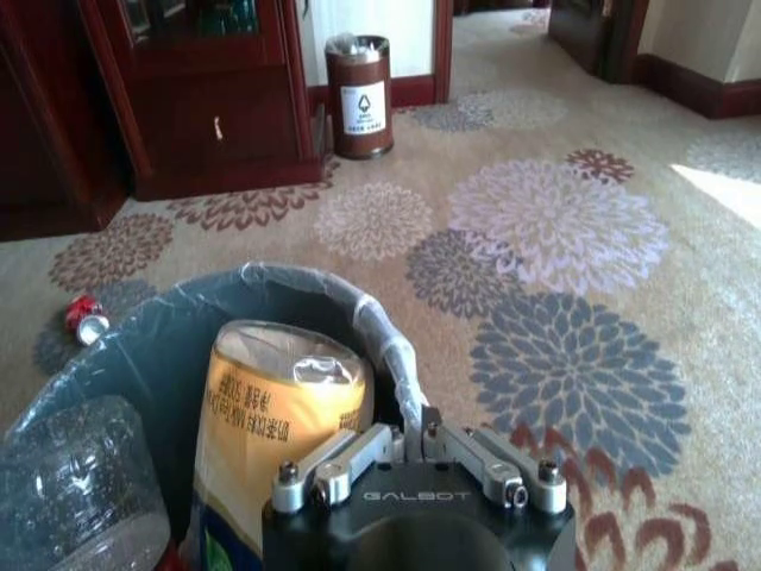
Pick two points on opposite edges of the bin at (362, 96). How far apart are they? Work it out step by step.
True size ~ 19.7 cm
Edges: (331, 98), (390, 96)
Size in pixels = sqrt((390 - 331)**2 + (98 - 96)**2) = 59 px
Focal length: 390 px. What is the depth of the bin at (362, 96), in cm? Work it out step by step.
Depth = focal length * true size / size in pixels = 390 * 19.7 / 59 = 130.2 cm
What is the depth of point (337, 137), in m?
1.345
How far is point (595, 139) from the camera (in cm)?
135.9
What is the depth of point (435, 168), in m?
1.276
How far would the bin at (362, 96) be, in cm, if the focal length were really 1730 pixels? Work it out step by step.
Depth = focal length * true size / size in pixels = 1730 * 19.7 / 59 = 577.6 cm
